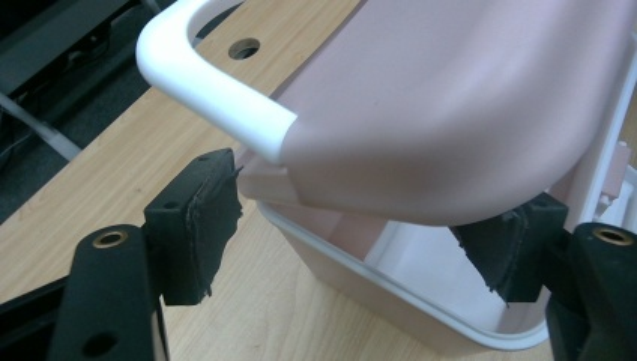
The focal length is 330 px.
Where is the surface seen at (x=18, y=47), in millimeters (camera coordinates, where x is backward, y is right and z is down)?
(-1292, -1194, -531)

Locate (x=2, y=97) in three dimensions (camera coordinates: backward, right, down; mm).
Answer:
(-1264, -1233, -326)

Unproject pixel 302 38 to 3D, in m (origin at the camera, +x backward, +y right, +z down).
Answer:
(-0.474, -0.023, -0.207)

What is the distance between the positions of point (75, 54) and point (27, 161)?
66.9 centimetres

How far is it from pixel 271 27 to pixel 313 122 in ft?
1.521

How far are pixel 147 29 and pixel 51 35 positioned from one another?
1.736 m

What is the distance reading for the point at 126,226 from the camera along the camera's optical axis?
0.075m

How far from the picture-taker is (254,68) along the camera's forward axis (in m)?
0.456

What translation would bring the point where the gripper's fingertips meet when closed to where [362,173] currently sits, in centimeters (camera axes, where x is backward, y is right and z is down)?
(2.0, 0.7, 0.3)

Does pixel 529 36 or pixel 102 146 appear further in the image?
pixel 102 146

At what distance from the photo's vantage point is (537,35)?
69 millimetres

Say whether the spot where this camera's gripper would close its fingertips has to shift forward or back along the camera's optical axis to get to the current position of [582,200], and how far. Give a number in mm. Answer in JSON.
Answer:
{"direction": "forward", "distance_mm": 46}

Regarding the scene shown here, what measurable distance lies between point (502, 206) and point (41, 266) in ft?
1.437

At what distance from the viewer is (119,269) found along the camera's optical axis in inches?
2.47

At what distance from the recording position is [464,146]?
0.232 ft

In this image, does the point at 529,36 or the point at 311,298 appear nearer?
the point at 529,36

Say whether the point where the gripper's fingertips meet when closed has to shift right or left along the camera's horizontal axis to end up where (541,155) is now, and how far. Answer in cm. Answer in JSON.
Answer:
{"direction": "right", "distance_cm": 4.5}

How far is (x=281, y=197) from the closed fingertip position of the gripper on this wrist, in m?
0.023

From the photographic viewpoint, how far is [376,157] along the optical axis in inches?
3.20

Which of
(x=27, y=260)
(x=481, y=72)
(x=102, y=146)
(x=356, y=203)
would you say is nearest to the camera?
(x=481, y=72)

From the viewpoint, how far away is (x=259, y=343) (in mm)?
264

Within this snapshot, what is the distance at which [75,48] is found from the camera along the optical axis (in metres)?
1.697

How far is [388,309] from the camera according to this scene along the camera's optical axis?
199mm

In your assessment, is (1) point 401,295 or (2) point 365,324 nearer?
(1) point 401,295

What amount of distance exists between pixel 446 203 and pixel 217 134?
369mm

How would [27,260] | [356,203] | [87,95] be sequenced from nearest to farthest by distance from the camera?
[356,203], [27,260], [87,95]

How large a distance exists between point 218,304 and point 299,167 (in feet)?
0.760
